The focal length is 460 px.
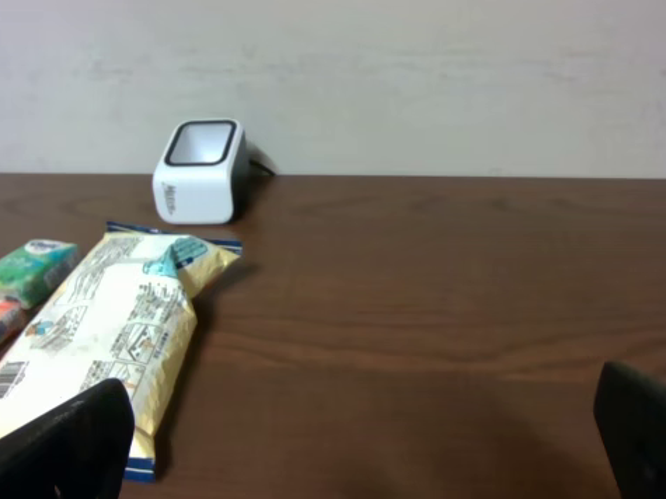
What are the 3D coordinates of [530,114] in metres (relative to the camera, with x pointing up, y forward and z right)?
(0.165, 0.540, 0.241)

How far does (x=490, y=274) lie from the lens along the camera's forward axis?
1.339ft

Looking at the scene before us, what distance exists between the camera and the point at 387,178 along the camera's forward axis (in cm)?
60.6

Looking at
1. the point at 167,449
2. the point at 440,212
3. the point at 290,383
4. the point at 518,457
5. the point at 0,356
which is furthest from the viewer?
the point at 440,212

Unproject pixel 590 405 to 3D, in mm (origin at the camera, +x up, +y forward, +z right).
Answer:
(-32, 89, 52)

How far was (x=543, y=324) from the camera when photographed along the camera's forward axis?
348 millimetres

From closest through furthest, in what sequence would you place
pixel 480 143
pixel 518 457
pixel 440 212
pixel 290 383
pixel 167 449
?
pixel 518 457 → pixel 167 449 → pixel 290 383 → pixel 440 212 → pixel 480 143

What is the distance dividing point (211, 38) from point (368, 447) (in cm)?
49.6

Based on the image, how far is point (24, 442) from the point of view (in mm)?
70

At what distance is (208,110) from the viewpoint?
1.977ft

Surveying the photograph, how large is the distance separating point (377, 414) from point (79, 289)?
23.7 centimetres

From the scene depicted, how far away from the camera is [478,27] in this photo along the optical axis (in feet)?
1.64

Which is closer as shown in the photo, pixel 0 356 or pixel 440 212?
pixel 0 356

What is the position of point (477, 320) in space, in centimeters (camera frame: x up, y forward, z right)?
(-5.6, 35.8, 11.6)

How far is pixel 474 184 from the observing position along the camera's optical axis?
0.57m

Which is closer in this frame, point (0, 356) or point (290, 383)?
point (290, 383)

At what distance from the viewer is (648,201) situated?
0.51 m

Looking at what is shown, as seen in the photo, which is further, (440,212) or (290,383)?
(440,212)

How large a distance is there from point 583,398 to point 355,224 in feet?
0.93

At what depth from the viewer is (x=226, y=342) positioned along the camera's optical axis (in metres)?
0.36

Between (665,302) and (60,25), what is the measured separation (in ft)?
2.36

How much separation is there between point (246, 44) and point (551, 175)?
0.42 meters

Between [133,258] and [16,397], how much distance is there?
0.404ft
